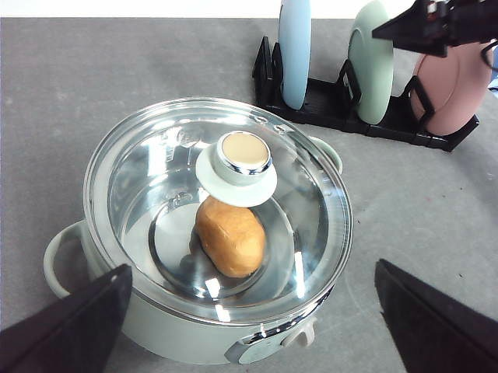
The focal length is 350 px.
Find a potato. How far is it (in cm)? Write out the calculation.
Location: (230, 232)
Edges: (205, 200), (255, 269)
Span in the image = √((255 − 205)² + (269 − 200)²) = 85 px
Real span ≈ 8.7 cm
Distance from the camera = focal length × real span ÷ span in the image = 350 × 8.7 ÷ 85 = 35.8 cm
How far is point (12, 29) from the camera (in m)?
0.590
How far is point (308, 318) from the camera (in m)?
0.305
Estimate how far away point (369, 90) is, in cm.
59.1
